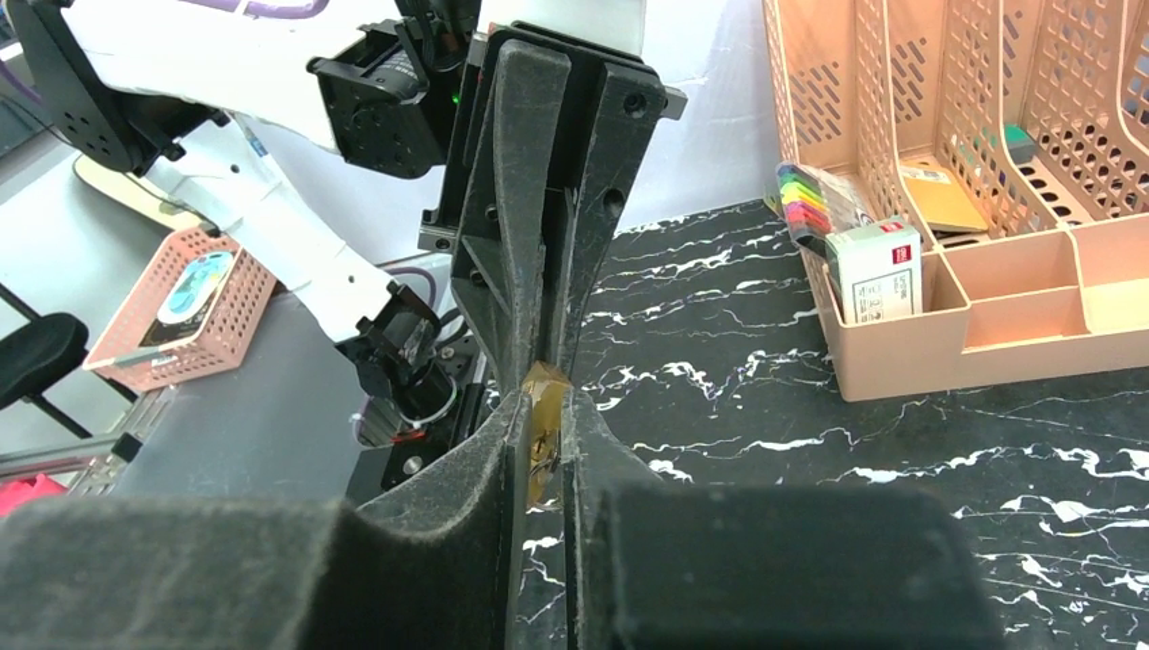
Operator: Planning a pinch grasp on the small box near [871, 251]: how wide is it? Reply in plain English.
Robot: Around 0.060 m, I'd say.
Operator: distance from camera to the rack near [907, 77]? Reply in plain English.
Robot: Approximately 0.591 m.
